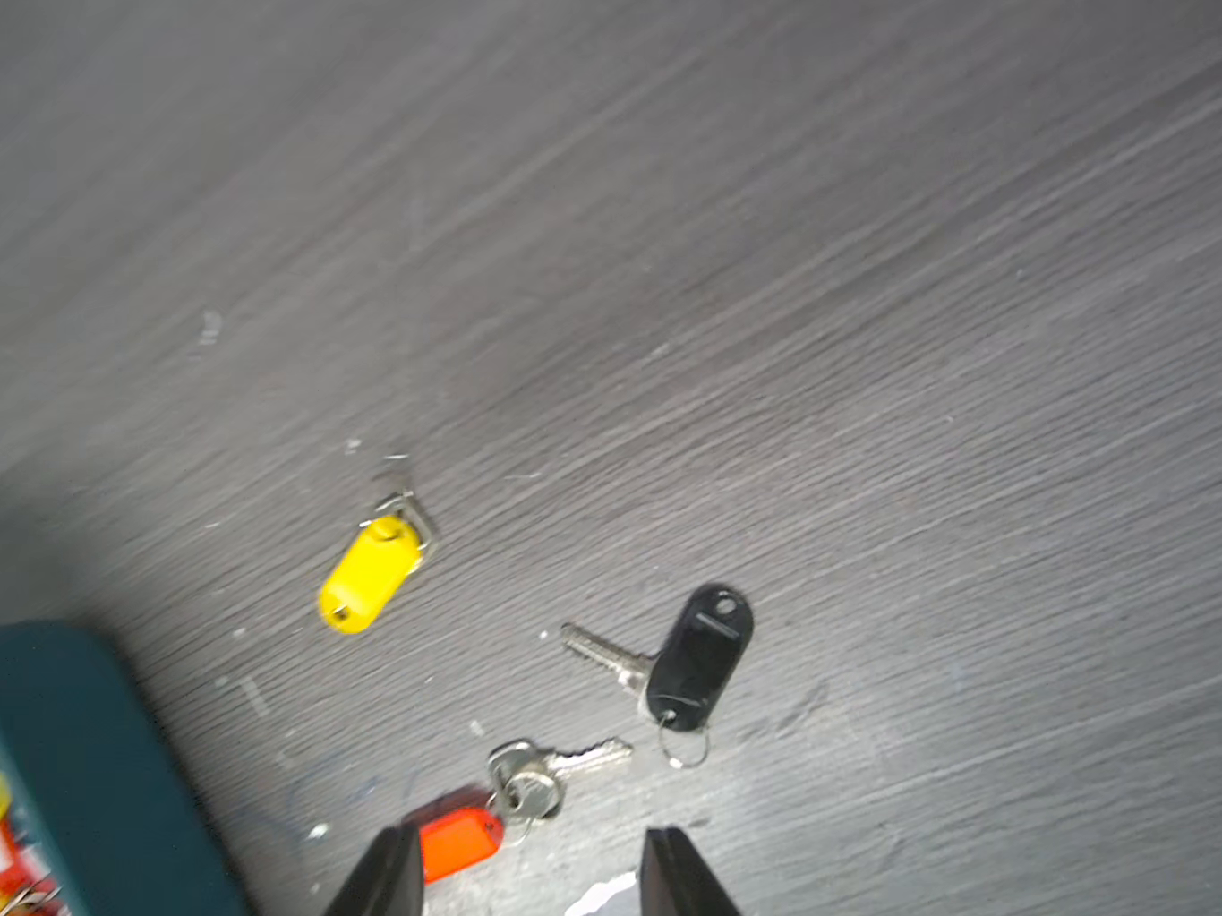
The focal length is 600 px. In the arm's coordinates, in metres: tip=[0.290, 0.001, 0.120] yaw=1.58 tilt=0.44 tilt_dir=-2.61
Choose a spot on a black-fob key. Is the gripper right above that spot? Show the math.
Black-fob key: pixel (695, 662)
Going straight down, the gripper lands at: (633, 635)
Offset right in the image ≈ 0.021 m
Offset up in the image ≈ -0.006 m
Image right, in the arm's axes = (cos(yaw), sin(yaw)) = (cos(1.58), sin(1.58)) = (-0.009, 1.000)
Image up, in the arm's axes = (-sin(yaw), cos(yaw)) = (-1.000, -0.009)
Move = offset right * image right + offset up * image up = 0.021 * (-0.009, 1.000) + (-0.006) * (-1.000, -0.009) = (0.006, 0.021) m
New position = tip + move = (0.290, 0.001) + (0.006, 0.021) = (0.296, 0.022) m
Length of the move = sqrt(0.006^2 + 0.021^2) = 0.022 m
Lined up (within 0.02 m)? 0.022 >= 0.02, so no
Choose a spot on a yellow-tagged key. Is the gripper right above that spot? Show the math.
Yellow-tagged key: pixel (397, 539)
Going straight down, the gripper lands at: (633, 635)
Offset right in the image ≈ -0.086 m
Offset up in the image ≈ 0.030 m
Image right, in the arm's axes = (cos(yaw), sin(yaw)) = (cos(1.58), sin(1.58)) = (-0.009, 1.000)
Image up, in the arm's axes = (-sin(yaw), cos(yaw)) = (-1.000, -0.009)
Move = offset right * image right + offset up * image up = -0.086 * (-0.009, 1.000) + 0.030 * (-1.000, -0.009) = (-0.029, -0.086) m
New position = tip + move = (0.290, 0.001) + (-0.029, -0.086) = (0.261, -0.085) m
Length of the move = sqrt((-0.029)^2 + (-0.086)^2) = 0.091 m
Lined up (within 0.02 m)? 0.091 >= 0.02, so no
